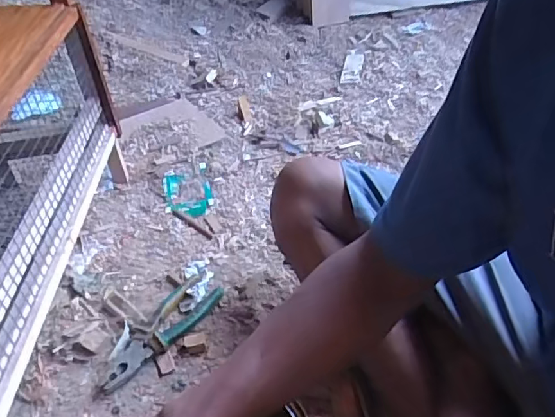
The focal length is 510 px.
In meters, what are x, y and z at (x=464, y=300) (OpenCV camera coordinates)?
(0.185, 0.091, 0.504)

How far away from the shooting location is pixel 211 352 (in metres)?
0.650

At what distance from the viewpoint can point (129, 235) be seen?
2.652 feet

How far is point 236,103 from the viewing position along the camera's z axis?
3.564 feet

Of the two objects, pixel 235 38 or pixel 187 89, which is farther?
pixel 235 38

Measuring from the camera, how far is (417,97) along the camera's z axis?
109.7 cm

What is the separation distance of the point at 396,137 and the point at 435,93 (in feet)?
0.635

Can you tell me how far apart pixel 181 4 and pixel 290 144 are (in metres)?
0.706

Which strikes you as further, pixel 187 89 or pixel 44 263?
pixel 187 89

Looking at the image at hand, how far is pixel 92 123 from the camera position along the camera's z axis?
30.73 inches

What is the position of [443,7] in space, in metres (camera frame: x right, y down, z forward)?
(0.460, -0.556, 1.409)

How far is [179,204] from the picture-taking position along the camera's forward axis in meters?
0.859

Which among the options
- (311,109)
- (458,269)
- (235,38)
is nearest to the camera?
(458,269)

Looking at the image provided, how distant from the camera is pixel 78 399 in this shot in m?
0.602

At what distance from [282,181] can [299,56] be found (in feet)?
2.367

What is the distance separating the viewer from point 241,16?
4.493 feet

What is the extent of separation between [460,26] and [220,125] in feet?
2.438

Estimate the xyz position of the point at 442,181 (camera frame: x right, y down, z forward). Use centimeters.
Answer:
(11.1, -1.8, 34.3)

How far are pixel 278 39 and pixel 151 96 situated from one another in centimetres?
38.5

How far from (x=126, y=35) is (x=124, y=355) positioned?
3.144 feet

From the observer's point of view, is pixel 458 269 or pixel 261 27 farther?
pixel 261 27

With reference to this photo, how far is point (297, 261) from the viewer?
60.5 centimetres

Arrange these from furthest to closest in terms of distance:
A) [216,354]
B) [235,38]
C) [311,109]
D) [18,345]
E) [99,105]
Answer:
[235,38]
[311,109]
[99,105]
[216,354]
[18,345]
